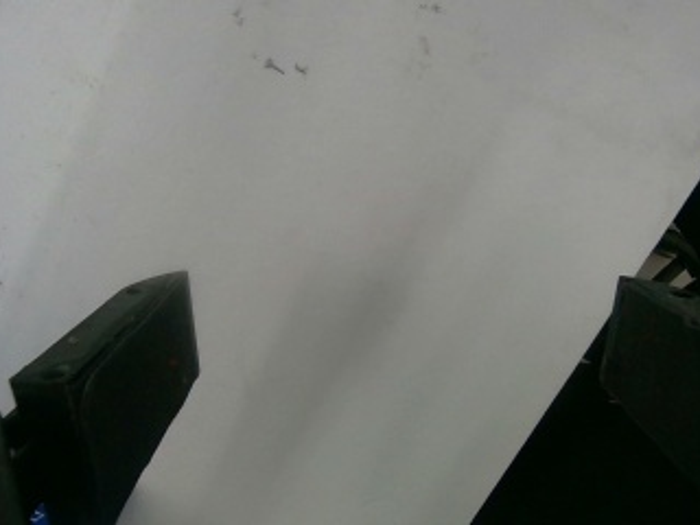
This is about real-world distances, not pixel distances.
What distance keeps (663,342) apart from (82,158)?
20.3 cm

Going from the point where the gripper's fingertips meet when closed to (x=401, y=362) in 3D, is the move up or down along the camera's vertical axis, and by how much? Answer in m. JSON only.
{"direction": "down", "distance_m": 0.039}

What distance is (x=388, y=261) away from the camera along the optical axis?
0.701 ft

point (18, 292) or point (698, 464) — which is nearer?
point (698, 464)

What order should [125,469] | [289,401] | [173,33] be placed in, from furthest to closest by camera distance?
[289,401]
[173,33]
[125,469]

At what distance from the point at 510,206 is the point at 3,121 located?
211 millimetres

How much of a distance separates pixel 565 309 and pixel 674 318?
0.524ft

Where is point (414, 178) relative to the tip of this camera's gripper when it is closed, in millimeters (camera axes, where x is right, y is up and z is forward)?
(18, 45, 94)

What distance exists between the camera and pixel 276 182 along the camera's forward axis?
7.93 inches

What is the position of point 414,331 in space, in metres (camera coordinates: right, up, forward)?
(0.030, -0.032, 0.221)

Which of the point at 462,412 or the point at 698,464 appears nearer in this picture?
the point at 698,464

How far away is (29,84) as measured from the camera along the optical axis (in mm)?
181

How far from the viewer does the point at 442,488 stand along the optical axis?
0.239 meters

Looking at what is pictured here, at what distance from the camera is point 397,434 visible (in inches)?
9.08

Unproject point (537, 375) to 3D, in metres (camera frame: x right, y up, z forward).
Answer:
(0.092, -0.055, 0.232)

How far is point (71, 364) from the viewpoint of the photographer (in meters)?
0.061

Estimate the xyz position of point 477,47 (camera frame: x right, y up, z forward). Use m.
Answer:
(0.054, 0.091, 0.200)

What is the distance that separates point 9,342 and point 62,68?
11.6 cm

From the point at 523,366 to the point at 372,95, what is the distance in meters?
0.146

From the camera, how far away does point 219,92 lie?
0.628ft

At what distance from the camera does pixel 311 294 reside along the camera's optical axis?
21.3 cm

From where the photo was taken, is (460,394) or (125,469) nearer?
(125,469)

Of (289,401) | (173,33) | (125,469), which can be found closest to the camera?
(125,469)

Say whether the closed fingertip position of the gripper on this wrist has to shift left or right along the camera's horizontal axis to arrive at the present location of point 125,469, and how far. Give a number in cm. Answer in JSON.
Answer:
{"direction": "left", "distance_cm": 4.2}

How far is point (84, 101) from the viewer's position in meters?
0.186

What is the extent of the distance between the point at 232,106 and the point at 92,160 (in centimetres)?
6.1

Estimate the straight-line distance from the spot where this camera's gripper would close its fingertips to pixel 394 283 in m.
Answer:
0.103
